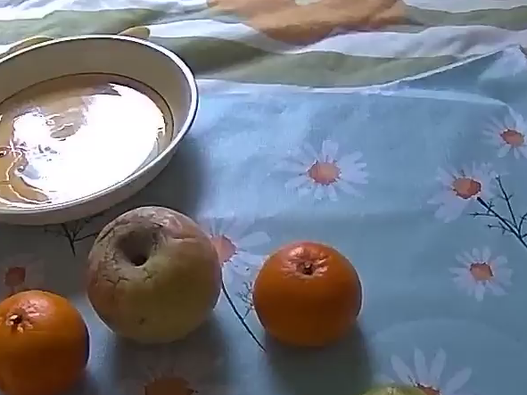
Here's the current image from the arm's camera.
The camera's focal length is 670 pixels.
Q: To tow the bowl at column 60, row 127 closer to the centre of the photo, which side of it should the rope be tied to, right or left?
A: right
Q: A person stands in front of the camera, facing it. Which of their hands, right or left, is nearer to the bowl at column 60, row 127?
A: right
